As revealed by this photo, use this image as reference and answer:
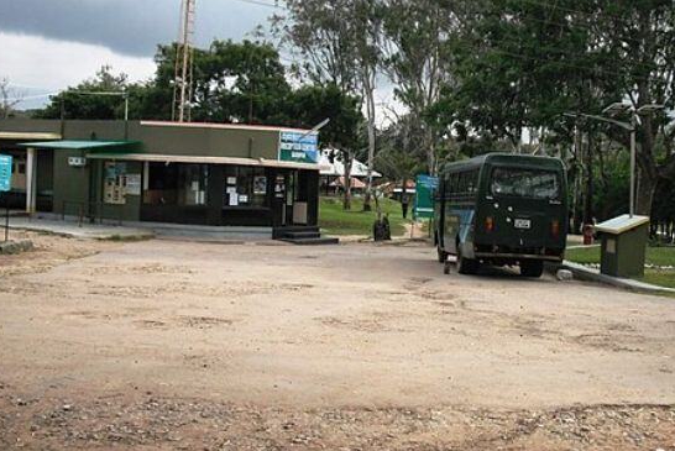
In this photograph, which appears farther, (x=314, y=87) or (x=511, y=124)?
(x=314, y=87)

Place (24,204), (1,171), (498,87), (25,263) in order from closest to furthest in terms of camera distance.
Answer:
1. (25,263)
2. (1,171)
3. (498,87)
4. (24,204)

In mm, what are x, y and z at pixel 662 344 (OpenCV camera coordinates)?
(4188, 1534, 11396)

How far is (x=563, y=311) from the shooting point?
14710 millimetres

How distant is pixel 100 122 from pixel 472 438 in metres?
34.0

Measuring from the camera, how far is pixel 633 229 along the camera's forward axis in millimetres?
21168

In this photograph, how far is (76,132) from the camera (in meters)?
40.2

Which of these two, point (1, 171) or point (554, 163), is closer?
point (554, 163)

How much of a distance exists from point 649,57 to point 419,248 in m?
11.4

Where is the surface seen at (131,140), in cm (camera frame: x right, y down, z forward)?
(-829, -345, 3643)

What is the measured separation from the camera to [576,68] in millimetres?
31732

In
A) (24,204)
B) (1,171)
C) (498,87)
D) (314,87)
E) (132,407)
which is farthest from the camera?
(314,87)

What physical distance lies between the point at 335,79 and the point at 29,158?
22538 mm

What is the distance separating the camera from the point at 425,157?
2601 inches

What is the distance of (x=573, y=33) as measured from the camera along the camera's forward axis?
3176 cm

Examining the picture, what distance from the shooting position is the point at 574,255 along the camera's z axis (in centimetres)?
3015

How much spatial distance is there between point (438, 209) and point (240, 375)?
808 inches

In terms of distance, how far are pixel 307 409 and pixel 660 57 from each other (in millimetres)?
30050

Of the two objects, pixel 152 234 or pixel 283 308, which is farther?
pixel 152 234

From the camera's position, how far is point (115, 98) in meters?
68.0

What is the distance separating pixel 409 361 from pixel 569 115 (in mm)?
23309

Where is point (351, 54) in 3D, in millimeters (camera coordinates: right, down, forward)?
(894, -10714, 55849)

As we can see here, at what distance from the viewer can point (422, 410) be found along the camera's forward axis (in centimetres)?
740
